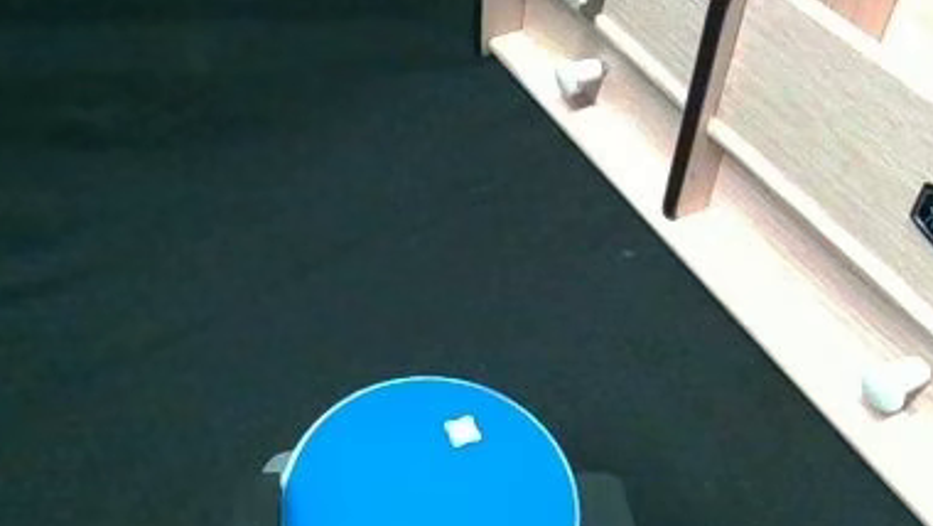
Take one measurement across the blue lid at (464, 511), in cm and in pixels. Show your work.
Physical size ≈ 4.4 cm
Edge pixels: (283, 511), (578, 511)
Size in pixels = 578 - 283 = 295 px
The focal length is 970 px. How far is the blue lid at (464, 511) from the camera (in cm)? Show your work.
Depth = focal length × physical size / size in pixels = 970 × 4.4 / 295 = 14.5 cm
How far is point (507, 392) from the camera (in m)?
0.257
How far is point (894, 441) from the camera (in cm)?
23.5
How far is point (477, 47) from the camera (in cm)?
36.7
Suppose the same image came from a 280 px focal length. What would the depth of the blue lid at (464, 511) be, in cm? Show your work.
Depth = focal length × physical size / size in pixels = 280 × 4.4 / 295 = 4.2 cm
